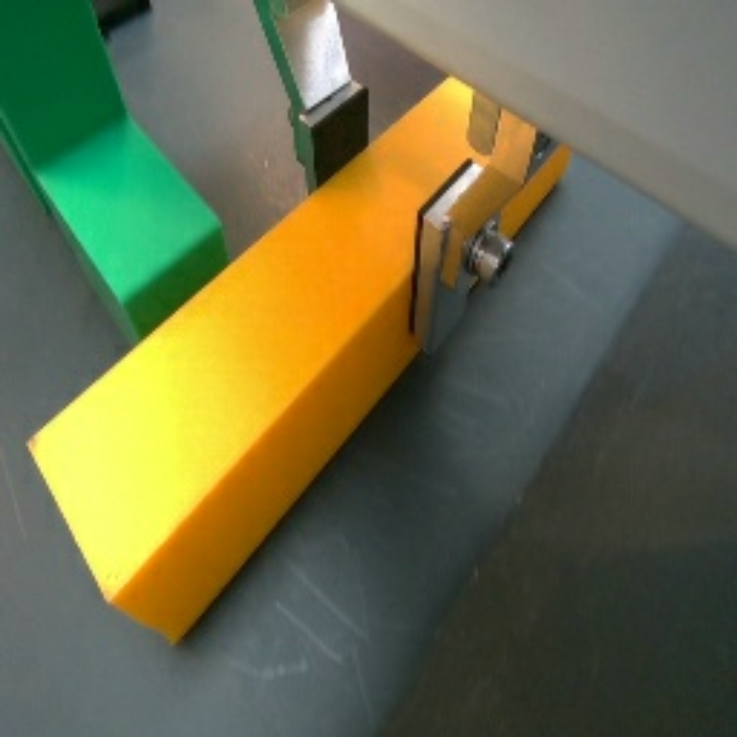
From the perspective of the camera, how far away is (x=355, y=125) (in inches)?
5.40

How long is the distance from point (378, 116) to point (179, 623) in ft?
0.596

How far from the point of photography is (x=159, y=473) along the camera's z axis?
95mm

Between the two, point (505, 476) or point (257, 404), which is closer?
point (257, 404)

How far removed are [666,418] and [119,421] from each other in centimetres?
13.3

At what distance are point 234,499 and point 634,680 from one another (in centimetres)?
8.3

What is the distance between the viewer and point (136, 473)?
0.095 metres

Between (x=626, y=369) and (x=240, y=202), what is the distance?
15.1 cm

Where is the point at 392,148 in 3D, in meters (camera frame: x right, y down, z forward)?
(0.010, -0.052, 0.142)

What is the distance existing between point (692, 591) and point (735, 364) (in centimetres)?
5.5

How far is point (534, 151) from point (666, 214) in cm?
13.4

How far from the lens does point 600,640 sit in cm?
8.8

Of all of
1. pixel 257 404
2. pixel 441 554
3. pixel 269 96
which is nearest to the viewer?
pixel 257 404

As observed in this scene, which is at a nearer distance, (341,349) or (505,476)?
(341,349)

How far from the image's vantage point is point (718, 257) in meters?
0.146

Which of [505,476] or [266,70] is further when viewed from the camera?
[266,70]

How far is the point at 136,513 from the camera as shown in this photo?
0.091 metres

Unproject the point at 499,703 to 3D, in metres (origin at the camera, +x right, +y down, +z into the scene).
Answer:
(0.029, 0.052, 0.091)

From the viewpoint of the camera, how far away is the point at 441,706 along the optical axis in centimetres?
9.8

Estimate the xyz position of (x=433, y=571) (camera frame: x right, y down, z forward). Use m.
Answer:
(0.021, 0.043, 0.127)

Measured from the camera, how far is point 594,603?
9.3 cm

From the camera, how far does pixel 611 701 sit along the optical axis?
8.0cm

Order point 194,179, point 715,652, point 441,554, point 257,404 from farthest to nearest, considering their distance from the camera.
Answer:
point 194,179 → point 441,554 → point 257,404 → point 715,652
